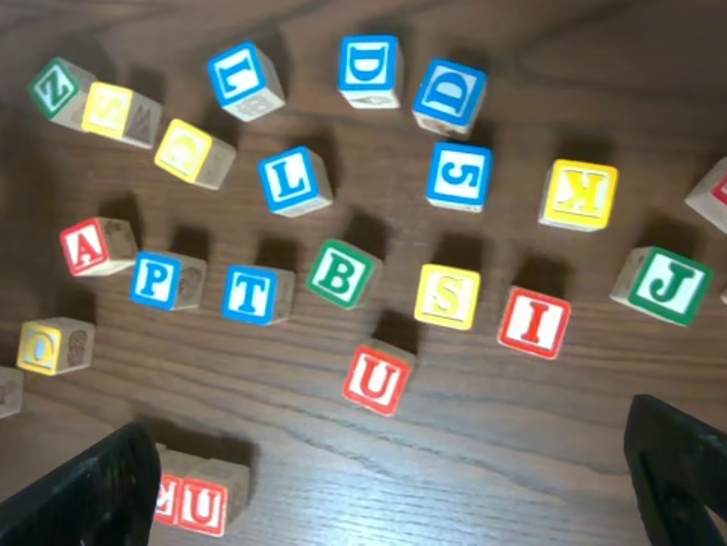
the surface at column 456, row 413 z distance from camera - 0.283m
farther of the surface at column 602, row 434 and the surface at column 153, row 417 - the surface at column 153, row 417
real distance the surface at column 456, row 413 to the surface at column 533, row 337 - 0.070m
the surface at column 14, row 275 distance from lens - 0.355m
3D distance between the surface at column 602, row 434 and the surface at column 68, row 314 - 0.349m
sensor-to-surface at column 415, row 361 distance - 0.286m
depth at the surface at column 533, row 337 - 0.244m
